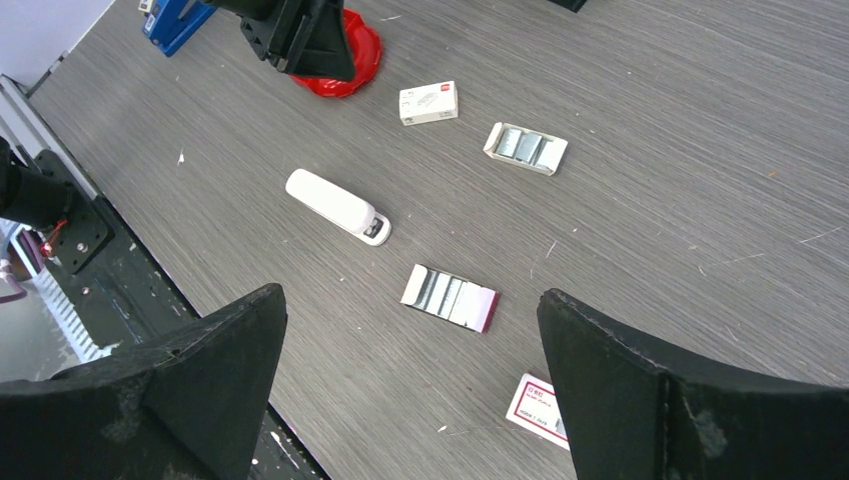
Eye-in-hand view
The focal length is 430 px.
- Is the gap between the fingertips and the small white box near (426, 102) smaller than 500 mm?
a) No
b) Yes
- b
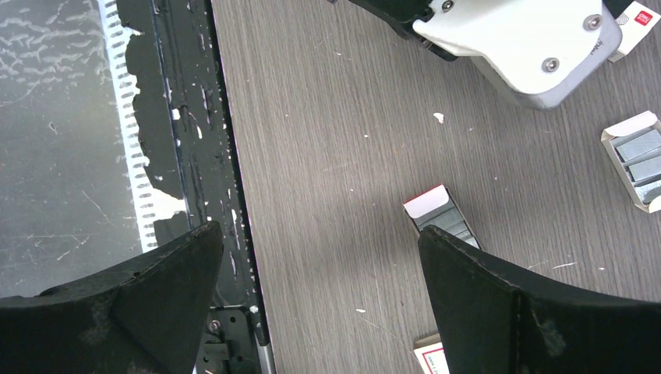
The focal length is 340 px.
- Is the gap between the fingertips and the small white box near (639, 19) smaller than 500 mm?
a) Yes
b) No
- a
